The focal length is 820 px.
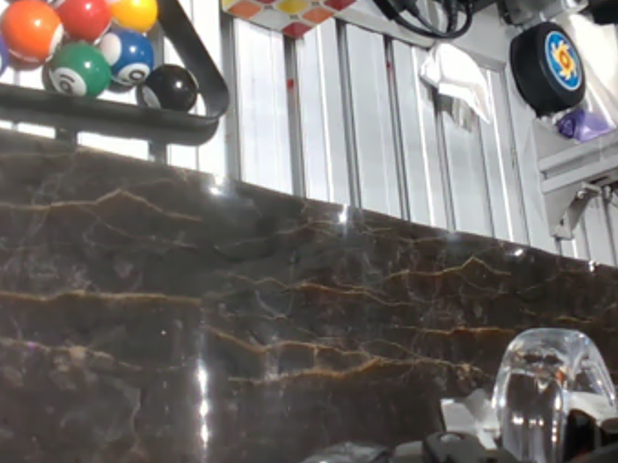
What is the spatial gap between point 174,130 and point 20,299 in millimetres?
114

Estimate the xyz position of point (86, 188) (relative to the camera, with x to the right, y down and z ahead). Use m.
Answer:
(-0.096, -0.019, 0.370)

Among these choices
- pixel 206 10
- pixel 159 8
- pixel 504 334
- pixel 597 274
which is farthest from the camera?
pixel 597 274

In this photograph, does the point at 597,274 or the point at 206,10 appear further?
the point at 597,274

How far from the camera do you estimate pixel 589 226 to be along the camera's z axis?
2.214 feet

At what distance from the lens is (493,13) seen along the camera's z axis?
2.126 ft

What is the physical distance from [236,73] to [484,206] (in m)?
0.216

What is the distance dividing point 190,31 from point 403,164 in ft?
0.576

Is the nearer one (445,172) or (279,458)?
(279,458)

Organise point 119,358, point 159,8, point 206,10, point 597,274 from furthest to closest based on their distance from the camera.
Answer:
point 597,274 > point 206,10 > point 159,8 > point 119,358

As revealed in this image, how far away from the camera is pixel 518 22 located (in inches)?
26.37

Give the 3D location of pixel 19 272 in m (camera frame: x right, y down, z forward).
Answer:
(-0.115, 0.016, 0.340)

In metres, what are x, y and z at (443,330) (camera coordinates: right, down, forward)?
(0.084, 0.062, 0.507)

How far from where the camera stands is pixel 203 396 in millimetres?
381

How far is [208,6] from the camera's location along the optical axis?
455mm

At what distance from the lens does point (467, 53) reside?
604 mm

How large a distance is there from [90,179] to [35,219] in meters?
0.033

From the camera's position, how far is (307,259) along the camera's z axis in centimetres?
44.6

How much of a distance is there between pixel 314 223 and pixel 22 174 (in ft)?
0.526

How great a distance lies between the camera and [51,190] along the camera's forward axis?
1.177 ft

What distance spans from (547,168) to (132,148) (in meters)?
0.365

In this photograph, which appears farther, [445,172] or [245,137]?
[445,172]

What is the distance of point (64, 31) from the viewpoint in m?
0.378
